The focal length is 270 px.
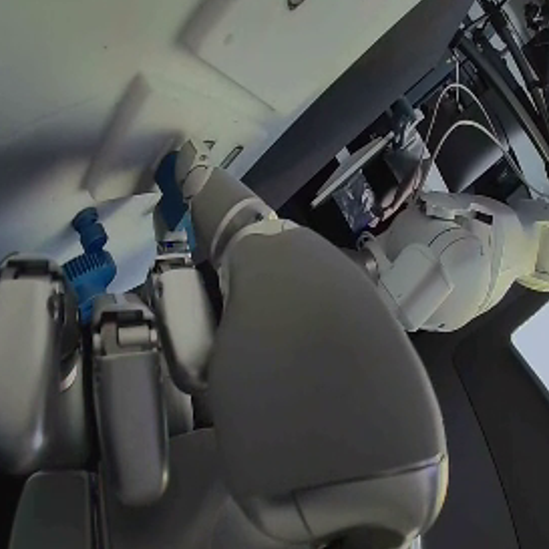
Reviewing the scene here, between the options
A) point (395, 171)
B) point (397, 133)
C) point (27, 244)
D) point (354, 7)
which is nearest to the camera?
point (27, 244)

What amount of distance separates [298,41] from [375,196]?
6.041 feet

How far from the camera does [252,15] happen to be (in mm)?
78

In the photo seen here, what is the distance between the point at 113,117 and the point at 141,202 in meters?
0.072

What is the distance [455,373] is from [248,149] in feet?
8.305

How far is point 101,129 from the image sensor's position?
0.264 ft

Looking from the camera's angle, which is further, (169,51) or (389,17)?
(389,17)

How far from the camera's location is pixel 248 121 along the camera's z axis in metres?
0.153

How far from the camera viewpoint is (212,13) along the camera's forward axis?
0.070m

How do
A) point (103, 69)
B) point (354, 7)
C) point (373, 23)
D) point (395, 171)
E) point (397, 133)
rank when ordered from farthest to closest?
point (395, 171)
point (397, 133)
point (373, 23)
point (354, 7)
point (103, 69)

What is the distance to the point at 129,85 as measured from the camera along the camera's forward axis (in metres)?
0.075

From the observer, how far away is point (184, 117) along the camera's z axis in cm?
10.4

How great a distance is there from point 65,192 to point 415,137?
1578 mm

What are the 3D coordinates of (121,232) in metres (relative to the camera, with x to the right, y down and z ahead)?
(-0.100, -0.022, 0.159)

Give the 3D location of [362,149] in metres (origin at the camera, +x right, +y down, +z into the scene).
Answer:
(0.477, -0.520, 1.351)

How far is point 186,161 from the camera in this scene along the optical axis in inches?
4.33

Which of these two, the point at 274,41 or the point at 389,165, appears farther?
the point at 389,165

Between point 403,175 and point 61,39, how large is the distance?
188.4 centimetres

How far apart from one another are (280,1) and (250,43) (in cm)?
1.8

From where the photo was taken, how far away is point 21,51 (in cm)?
3.7

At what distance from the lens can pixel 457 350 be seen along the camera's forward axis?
2.188 metres

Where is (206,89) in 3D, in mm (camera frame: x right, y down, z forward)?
(-29, -66, 106)

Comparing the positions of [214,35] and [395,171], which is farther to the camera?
[395,171]
